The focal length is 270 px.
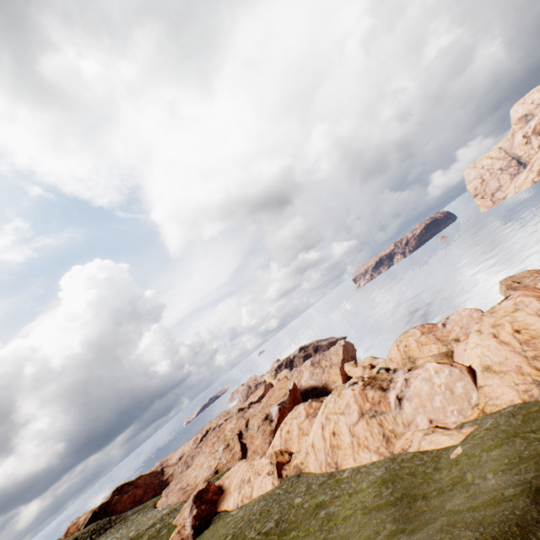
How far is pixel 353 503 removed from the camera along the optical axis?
17672 millimetres

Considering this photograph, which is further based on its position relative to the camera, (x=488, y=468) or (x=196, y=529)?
(x=196, y=529)

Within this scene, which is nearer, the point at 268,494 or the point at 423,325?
the point at 268,494

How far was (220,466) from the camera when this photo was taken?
53812 millimetres

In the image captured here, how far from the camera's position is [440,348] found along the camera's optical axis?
42.3 m

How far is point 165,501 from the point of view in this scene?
51312 mm

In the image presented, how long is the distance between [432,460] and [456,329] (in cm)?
3408

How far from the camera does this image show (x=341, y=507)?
1828cm

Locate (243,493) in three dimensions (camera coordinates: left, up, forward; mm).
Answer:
(3190, -26786, 32406)

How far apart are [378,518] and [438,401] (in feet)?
40.7

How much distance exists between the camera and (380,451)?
23.1 metres

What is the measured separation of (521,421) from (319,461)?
18475 millimetres

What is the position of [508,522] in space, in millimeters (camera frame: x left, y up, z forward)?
(-7104, -7531, 8047)

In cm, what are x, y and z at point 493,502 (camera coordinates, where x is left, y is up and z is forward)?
(-813, -847, 984)

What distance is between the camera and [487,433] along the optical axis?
55.3 feet

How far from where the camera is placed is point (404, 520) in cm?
1264

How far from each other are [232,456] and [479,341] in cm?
4985

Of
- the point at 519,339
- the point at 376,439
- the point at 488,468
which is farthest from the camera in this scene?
the point at 376,439

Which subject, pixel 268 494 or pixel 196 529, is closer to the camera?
pixel 268 494

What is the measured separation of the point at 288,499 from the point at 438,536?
19627 millimetres

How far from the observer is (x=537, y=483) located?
31.5 ft

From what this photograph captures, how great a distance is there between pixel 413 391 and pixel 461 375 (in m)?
4.17

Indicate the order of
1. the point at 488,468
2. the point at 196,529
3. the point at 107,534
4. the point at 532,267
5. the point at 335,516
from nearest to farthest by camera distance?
the point at 488,468 → the point at 335,516 → the point at 196,529 → the point at 107,534 → the point at 532,267
